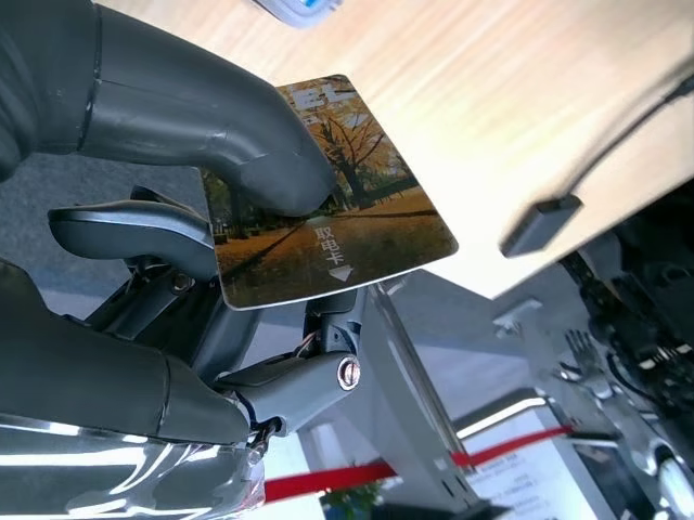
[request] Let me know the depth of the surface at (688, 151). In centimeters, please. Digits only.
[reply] 47.9
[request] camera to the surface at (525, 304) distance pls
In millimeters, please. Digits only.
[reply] 3467
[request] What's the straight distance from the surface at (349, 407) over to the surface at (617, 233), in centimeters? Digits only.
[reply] 89.2
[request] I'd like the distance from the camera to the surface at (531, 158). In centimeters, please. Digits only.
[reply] 37.9
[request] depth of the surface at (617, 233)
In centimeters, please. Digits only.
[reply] 81.1
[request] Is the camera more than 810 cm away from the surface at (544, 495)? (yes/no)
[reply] no
